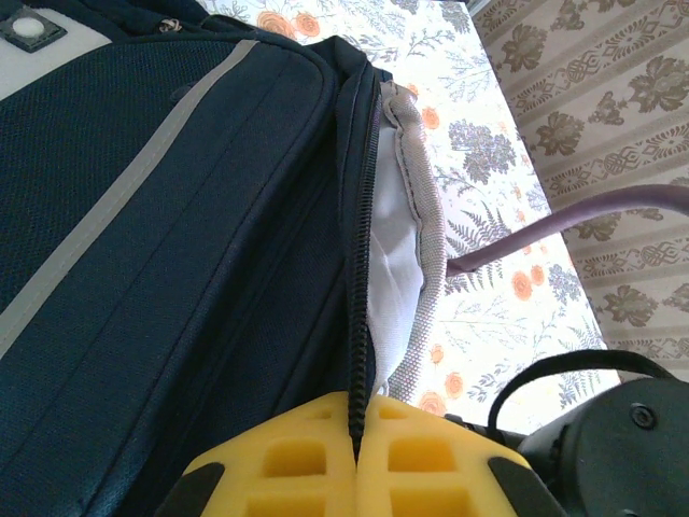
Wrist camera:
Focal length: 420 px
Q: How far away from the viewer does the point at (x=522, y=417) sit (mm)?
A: 481 millimeters
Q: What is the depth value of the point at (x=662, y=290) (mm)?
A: 587 millimeters
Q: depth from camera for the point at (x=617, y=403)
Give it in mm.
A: 115 millimeters
